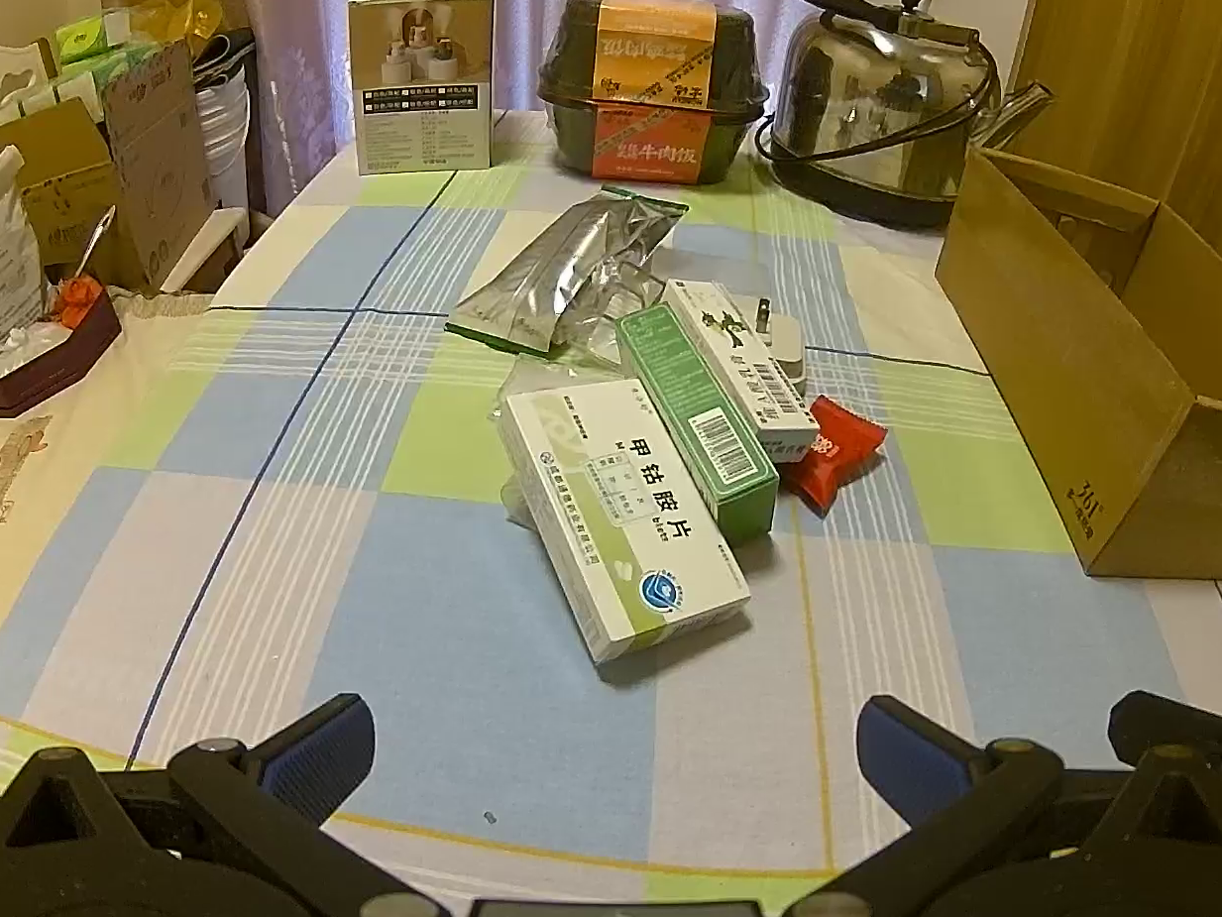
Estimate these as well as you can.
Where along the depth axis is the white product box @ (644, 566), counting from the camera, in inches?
about 11.9in
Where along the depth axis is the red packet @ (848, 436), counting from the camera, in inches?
about 15.8in
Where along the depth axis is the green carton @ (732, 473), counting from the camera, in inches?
about 12.5in
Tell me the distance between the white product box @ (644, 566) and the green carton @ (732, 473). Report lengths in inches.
about 2.2in
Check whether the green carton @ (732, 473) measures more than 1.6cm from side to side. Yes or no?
yes
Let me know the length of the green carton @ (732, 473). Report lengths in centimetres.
about 12.6cm
